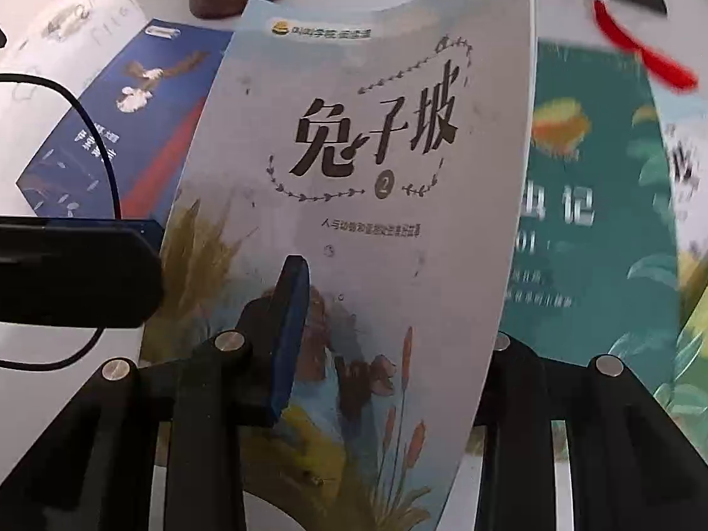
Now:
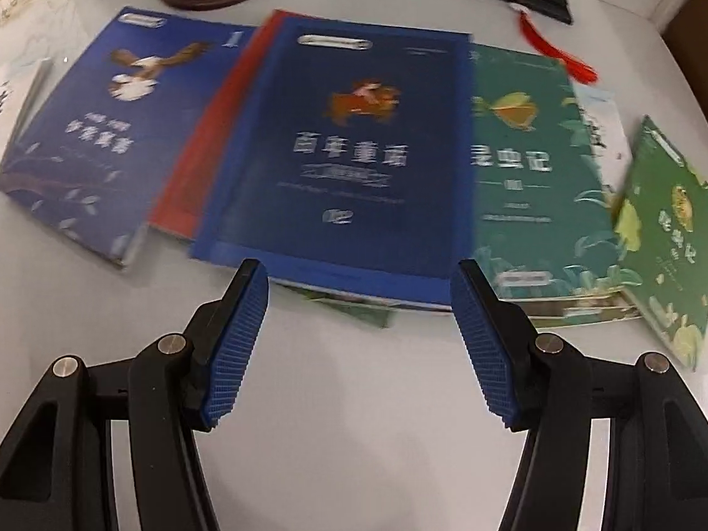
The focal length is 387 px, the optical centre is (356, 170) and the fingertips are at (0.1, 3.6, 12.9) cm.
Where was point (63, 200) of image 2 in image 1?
[56, 203]
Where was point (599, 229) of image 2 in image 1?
[656, 326]
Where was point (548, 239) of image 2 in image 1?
[574, 335]
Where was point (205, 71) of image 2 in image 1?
[197, 81]
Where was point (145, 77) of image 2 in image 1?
[145, 89]
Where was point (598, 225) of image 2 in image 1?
[658, 318]
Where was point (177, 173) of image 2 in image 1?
[139, 188]
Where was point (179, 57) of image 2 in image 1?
[178, 68]
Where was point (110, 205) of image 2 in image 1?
[84, 212]
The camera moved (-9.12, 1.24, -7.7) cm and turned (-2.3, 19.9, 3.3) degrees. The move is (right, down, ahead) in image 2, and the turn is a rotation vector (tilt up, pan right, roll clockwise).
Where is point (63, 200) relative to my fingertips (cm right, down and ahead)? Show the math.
Same point in image 1: (56, 203)
Lens distortion: too large to triangulate
Depth ≈ 22.1 cm
Right of the camera ≈ -21.3 cm
Down from the camera ≈ 2.2 cm
From the fingertips = (right, down, depth) − fingertips = (-21.3, 2.2, 22.1) − (0.1, 3.6, 12.9) = (-21.4, -1.4, 9.2) cm
Is that point where the fingertips would close? no
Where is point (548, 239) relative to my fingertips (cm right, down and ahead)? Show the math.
Same point in image 1: (574, 335)
Lens distortion: large, but it has little effect on this depth
Without the rotation = (574, 335) rotated by (2.3, -19.9, -3.3) degrees = (426, 291)
Shift in x = 426 − 548 = -122 px
Pixels from centre = 426 − 356 = 70 px
Depth = (focal length × move right − pixels from centre × move ahead) ÷ shift = (387 × (-9.12) − 70 × (-7.7)) ÷ (-122) = (-3529.44 − (-539)) ÷ (-122) = -2990.44 ÷ (-122) = 24.5 cm
Right of the camera ≈ 13.6 cm
Down from the camera ≈ 4.9 cm
From the fingertips = (right, down, depth) − fingertips = (13.6, 4.9, 24.5) − (0.1, 3.6, 12.9) = (13.5, 1.3, 11.6) cm
Is that point where the fingertips would close? no
